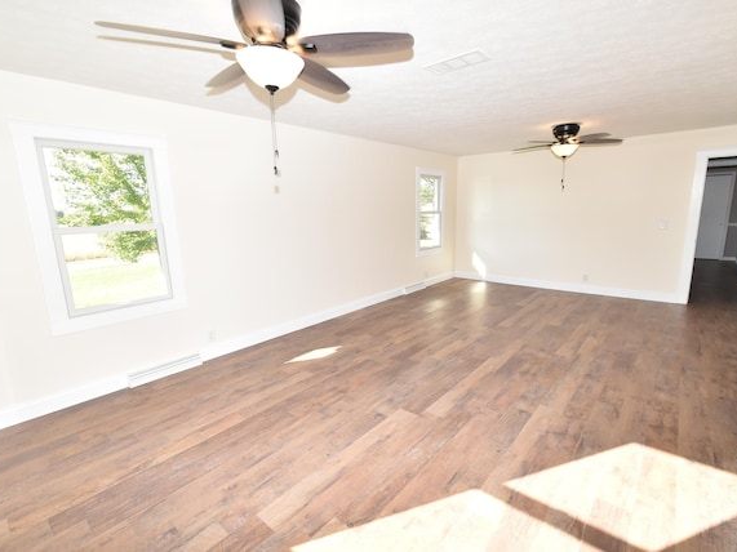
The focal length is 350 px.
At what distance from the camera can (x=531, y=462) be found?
206cm

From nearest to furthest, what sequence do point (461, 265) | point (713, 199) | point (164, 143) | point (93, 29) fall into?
point (93, 29) → point (164, 143) → point (461, 265) → point (713, 199)

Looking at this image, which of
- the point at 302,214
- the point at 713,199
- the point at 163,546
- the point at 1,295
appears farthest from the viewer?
the point at 713,199

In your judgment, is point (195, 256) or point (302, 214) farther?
point (302, 214)

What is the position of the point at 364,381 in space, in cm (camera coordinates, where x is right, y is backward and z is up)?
(-3, -312, -94)

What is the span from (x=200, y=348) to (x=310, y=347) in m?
1.12

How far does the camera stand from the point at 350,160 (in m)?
4.89

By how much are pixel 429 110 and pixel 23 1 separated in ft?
9.60

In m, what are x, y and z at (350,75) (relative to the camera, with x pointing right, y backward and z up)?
(-0.13, -2.58, 1.49)

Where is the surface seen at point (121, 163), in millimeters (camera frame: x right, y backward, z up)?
(-2153, -3085, 988)

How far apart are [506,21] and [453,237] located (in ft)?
18.4

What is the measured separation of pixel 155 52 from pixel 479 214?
235 inches

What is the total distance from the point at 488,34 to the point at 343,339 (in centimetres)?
317

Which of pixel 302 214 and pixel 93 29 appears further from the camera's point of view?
pixel 302 214

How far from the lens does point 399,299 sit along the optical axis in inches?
228

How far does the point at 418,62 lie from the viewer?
93.2 inches

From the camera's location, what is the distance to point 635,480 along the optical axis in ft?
6.24

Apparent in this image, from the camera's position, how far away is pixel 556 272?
245 inches

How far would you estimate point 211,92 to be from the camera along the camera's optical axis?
9.59 feet

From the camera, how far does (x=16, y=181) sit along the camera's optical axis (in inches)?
101

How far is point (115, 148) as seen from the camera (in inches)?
118

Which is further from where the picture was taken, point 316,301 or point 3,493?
point 316,301

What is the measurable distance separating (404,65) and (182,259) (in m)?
2.64
